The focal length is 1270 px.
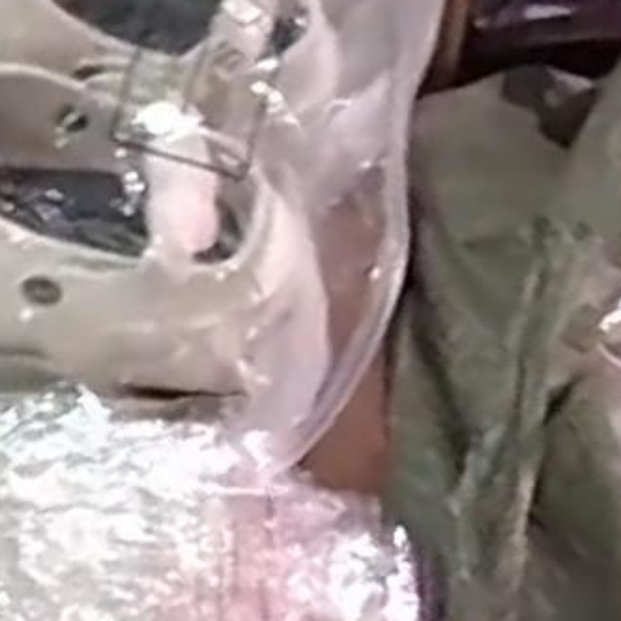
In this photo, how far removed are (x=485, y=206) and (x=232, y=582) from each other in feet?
1.25

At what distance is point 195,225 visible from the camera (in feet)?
1.55

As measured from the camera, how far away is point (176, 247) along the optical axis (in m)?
0.47

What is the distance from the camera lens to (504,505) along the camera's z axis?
0.54 m

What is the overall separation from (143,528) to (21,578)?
0.05m

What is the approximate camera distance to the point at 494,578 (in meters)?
0.52

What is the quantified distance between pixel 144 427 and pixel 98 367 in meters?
0.04

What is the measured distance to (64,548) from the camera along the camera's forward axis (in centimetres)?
44.6

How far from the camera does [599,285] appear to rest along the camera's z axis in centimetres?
56.3

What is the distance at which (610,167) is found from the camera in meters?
0.59

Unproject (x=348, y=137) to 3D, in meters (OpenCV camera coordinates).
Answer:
(0.017, -0.077, 0.582)

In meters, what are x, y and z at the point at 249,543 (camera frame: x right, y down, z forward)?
(-0.023, 0.087, 0.465)

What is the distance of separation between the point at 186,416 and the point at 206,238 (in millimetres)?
71

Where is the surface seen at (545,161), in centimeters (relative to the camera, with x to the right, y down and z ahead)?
(13.8, -8.7, 76.6)

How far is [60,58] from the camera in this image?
0.52m

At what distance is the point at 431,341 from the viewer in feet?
2.20
